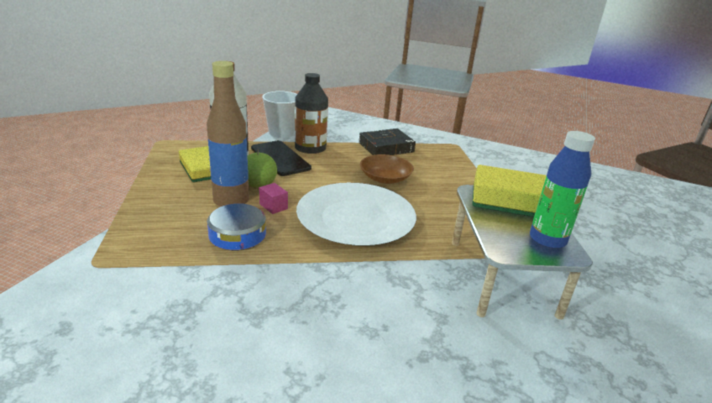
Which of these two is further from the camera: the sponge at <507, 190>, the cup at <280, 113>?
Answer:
The cup
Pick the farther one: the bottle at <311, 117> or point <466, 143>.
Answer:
Point <466, 143>
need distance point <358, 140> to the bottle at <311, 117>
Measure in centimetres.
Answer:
About 15.8 cm
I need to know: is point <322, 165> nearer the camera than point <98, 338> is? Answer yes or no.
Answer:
No
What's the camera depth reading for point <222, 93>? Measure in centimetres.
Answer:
About 73.5 cm
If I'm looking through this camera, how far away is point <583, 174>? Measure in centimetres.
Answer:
About 56.1 cm
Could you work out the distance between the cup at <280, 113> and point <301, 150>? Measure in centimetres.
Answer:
About 9.9 cm
